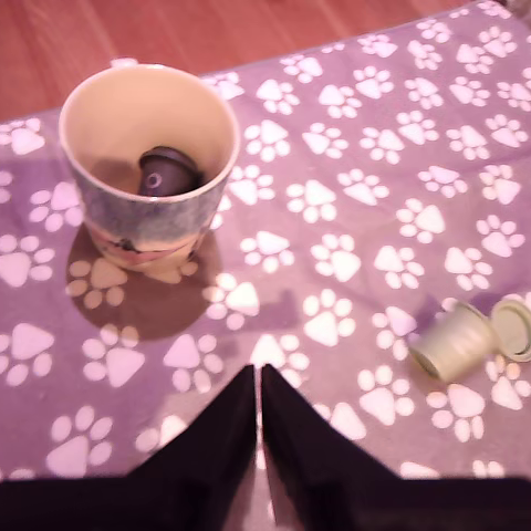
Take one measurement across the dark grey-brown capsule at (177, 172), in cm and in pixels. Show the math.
True size ≈ 3.4 cm
Edge pixels: (141, 172), (200, 172)
Size in pixels = 200 − 141 = 59 px
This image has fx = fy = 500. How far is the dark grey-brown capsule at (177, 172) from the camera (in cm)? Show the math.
Distance = focal length × true size / size in pixels = 500 × 3.4 / 59 = 28.8 cm
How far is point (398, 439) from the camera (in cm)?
26.3
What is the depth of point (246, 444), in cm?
9.8
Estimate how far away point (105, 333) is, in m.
0.261
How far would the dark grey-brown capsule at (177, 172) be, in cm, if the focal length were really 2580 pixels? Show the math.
Distance = focal length × true size / size in pixels = 2580 × 3.4 / 59 = 148.7 cm
